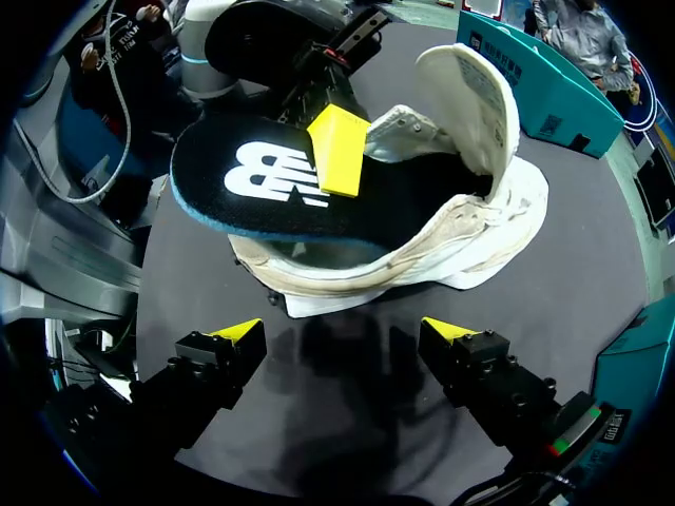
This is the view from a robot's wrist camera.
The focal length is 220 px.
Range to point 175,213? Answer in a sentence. Measured from the camera, point 175,213 is 9.9 in away.
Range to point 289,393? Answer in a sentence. Measured from the camera, point 289,393 is 6.3 in away.
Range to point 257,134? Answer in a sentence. Measured from the camera, point 257,134 is 3.1 in away.
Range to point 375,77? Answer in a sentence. Measured from the camera, point 375,77 is 12.5 in away.
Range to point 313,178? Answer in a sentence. Measured from the camera, point 313,178 is 3.6 in away.
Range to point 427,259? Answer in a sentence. Measured from the camera, point 427,259 is 4.3 in away.
